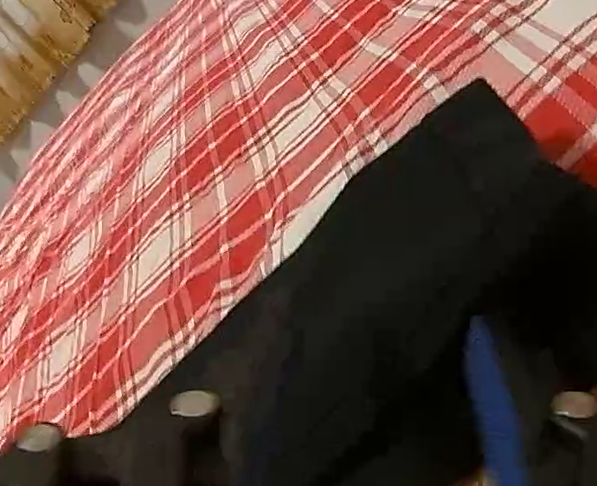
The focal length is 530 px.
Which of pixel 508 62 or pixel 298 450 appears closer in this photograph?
pixel 298 450

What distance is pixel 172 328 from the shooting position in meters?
0.343

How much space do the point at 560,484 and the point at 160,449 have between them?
5.9 cm

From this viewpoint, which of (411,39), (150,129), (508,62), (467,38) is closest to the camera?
(508,62)

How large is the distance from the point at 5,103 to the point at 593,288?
267.1 centimetres

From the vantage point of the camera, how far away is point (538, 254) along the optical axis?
0.371 ft

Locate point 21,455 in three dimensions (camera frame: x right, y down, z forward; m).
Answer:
(-0.046, 0.036, 0.074)

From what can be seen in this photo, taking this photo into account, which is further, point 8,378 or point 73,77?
point 73,77

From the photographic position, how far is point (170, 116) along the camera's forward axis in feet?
2.130

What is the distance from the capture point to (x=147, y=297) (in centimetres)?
40.5

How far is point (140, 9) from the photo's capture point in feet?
7.084

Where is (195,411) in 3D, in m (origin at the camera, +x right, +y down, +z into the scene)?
(-0.018, 0.028, 0.085)

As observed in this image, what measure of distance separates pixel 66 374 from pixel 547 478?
47.3 centimetres

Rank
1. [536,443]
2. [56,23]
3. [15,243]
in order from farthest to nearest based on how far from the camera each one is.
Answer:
[56,23] → [15,243] → [536,443]

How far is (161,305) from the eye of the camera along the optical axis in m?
0.379

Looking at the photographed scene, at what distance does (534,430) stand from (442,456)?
0.062 meters

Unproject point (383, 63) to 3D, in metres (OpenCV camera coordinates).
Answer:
(0.057, -0.122, 0.346)

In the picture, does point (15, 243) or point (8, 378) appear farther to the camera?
point (15, 243)

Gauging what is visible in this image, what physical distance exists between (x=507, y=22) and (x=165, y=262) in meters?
0.308

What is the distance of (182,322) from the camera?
33.9cm

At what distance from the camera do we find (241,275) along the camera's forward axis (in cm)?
31.5

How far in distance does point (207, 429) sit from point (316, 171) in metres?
0.249

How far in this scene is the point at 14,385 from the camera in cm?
54.8
